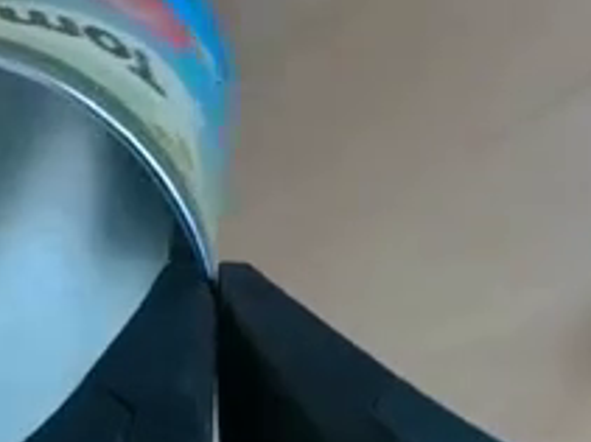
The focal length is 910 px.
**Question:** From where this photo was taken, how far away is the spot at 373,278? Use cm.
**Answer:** ~22.9 centimeters

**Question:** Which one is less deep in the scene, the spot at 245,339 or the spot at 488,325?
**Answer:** the spot at 245,339

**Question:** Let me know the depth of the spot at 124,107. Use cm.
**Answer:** ~10.4 centimeters

